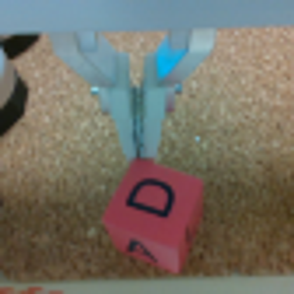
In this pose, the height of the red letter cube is 0.036m.
